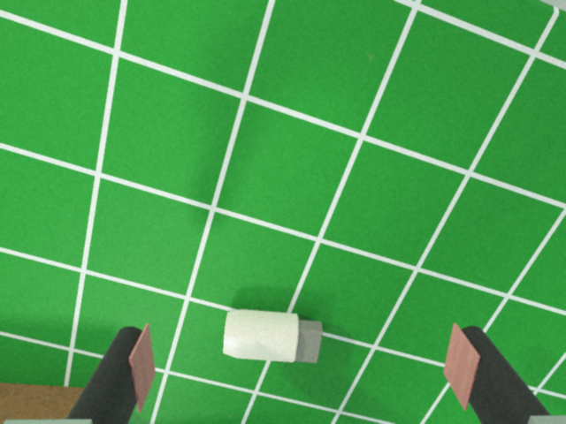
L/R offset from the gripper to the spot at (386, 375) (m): 0.045 to the right
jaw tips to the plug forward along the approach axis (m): 0.025
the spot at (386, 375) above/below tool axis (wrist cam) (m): 0.053 down
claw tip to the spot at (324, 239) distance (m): 0.046
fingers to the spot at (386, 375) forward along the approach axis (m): 0.041
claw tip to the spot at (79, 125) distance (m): 0.112
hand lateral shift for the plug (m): 0.010 to the left
